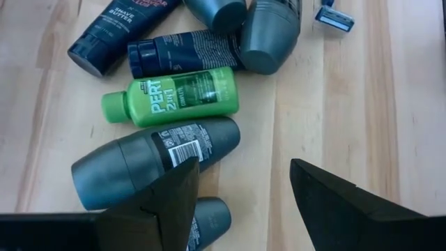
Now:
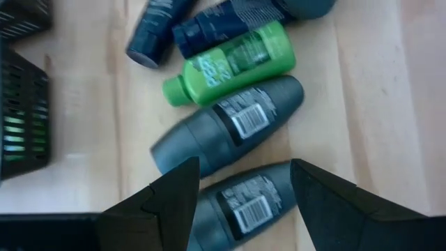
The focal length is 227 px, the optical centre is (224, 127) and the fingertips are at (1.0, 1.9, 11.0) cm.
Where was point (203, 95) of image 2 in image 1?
[145, 118]
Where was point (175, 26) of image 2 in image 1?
[131, 43]
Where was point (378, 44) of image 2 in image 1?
[305, 108]
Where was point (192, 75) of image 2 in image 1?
[137, 96]
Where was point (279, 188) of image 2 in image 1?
[200, 224]
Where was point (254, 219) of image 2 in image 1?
out of view
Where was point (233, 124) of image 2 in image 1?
[169, 155]
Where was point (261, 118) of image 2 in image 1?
[197, 155]
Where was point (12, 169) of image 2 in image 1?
out of view
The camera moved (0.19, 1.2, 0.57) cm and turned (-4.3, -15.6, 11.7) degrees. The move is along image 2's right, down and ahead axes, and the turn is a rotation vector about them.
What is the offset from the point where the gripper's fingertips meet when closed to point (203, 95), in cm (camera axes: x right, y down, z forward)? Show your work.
Same point in image 1: (145, 118)
Lens distortion: small, but the parallax is too slight for a reliable depth
Depth ≈ 16.1 cm
Right of the camera = (x − centre x) × depth / focal length = (203 − 224) × 16.1 / 227 = -1.5 cm
Down from the camera = (y − centre y) × depth / focal length = (95 − 127) × 16.1 / 227 = -2.3 cm
From the fingertips = (right, down, depth) − fingertips = (-1.5, -2.3, 16.1) − (1.0, 1.9, 11.0) = (-2.5, -4.2, 5.1) cm
Between the fingers? no
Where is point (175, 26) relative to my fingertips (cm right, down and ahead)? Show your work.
Same point in image 1: (131, 43)
Lens distortion: small
With the camera's turn undone = (131, 43) rotated by (4.3, 15.6, -11.7) degrees = (180, 44)
Parallax in y = 44 − 26 = 18 px
Pixels from centre = 44 − 127 = -83 px
Depth = (focal length × move down − pixels from centre × move ahead) / parallax = (227 × 1.2 − (-83) × 0.57) / 18 = (272.4 − (-47.31)) / 18 = 319.71 / 18 = 17.8 cm
Right of the camera = (x − centre x) × depth / focal length = (175 − 224) × 17.8 / 227 = -3.8 cm
Down from the camera = (y − centre y) × depth / focal length = (26 − 127) × 17.8 / 227 = -7.9 cm
From the fingertips = (right, down, depth) − fingertips = (-3.8, -7.9, 17.8) − (1.0, 1.9, 11.0) = (-4.8, -9.8, 6.8) cm
Between the fingers? no
